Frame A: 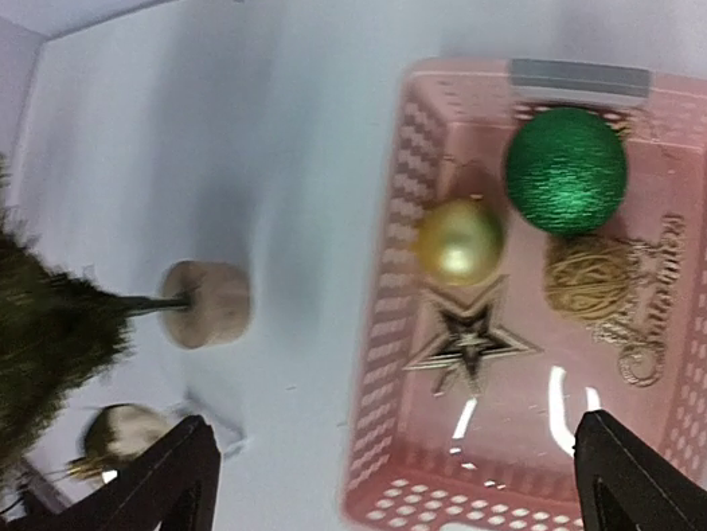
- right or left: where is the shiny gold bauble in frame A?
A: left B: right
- B
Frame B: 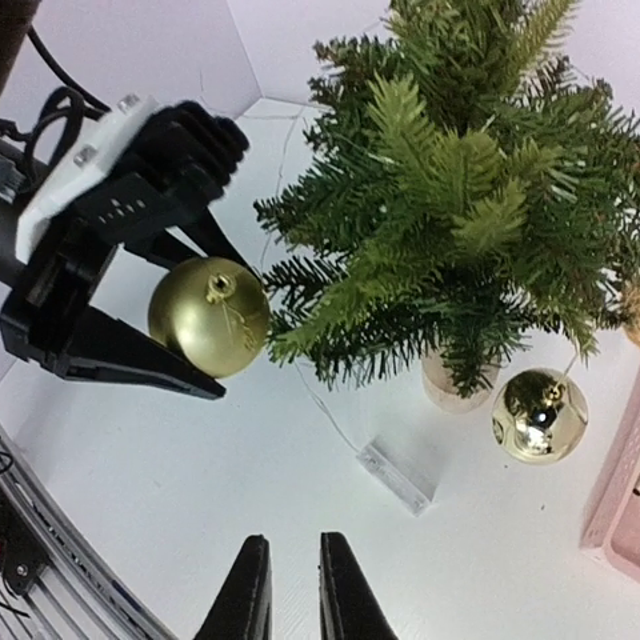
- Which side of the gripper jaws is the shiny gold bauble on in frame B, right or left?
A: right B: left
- B
